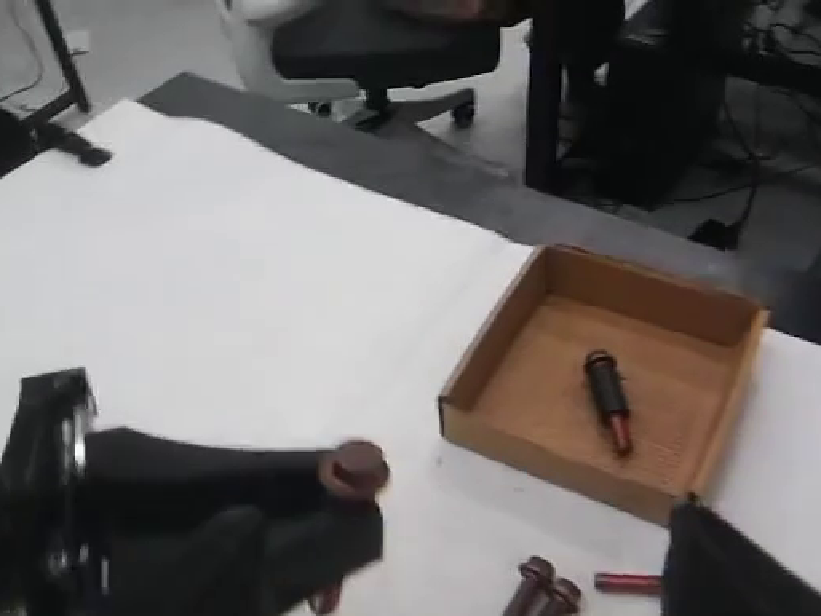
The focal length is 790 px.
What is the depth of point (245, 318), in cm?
54.8
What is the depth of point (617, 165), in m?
1.732
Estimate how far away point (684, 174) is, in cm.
185.2
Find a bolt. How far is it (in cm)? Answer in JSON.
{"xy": [535, 570], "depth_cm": 40.1}
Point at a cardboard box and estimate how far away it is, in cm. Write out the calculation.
Position in the image: (513, 402)
Opposite edges: (482, 326), (732, 423)
Size in the image = sqrt((732 - 482)**2 + (423 - 326)**2) = 268 px
Physical size ~ 15.5 cm
Distance from the camera = focal length * physical size / size in the image = 790 * 15.5 / 268 = 45.7 cm
